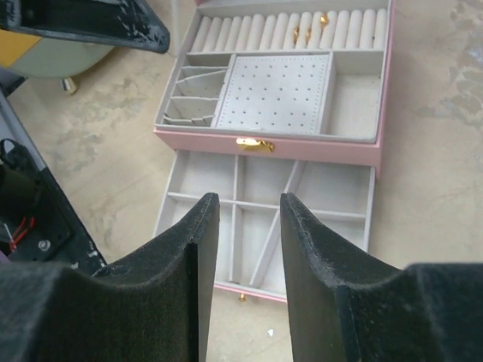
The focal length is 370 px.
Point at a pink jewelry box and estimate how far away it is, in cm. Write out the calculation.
Location: (277, 97)
Edge pixels: (157, 112), (383, 130)
Size in the image = √((383 − 157)² + (130 − 112)²) = 227 px
Actual size ≈ 22.9 cm
Depth = focal length × actual size ÷ size in the image = 370 × 22.9 ÷ 227 = 37.3 cm
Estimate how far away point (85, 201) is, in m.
0.483
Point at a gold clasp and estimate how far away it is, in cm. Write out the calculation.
Location: (249, 144)
Edge pixels: (236, 143), (273, 146)
Size in the image = √((273 − 236)² + (146 − 143)²) = 37 px
Actual size ≈ 3.6 cm
Depth = focal length × actual size ÷ size in the image = 370 × 3.6 ÷ 37 = 36.0 cm
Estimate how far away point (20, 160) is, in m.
0.533
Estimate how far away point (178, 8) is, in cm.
58.5
